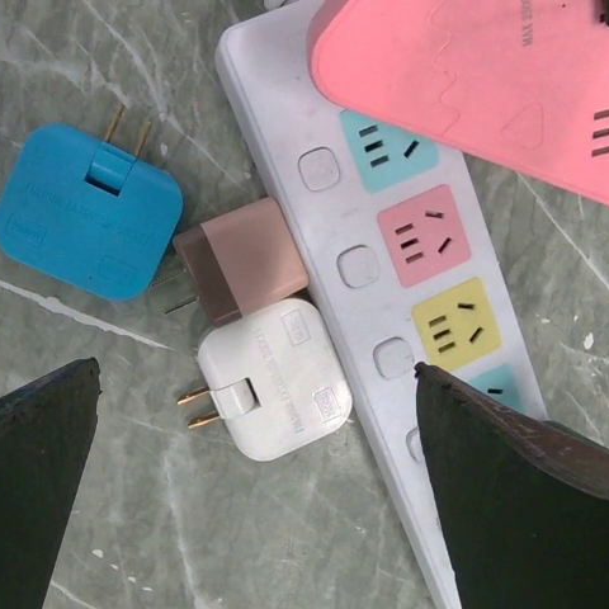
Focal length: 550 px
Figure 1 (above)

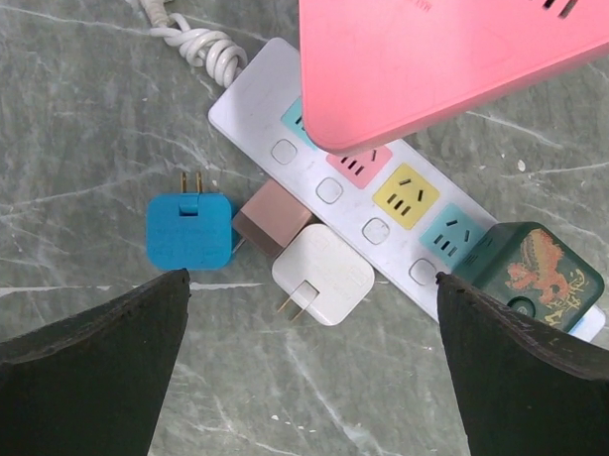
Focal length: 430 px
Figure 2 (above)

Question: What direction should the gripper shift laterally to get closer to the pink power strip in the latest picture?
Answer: right

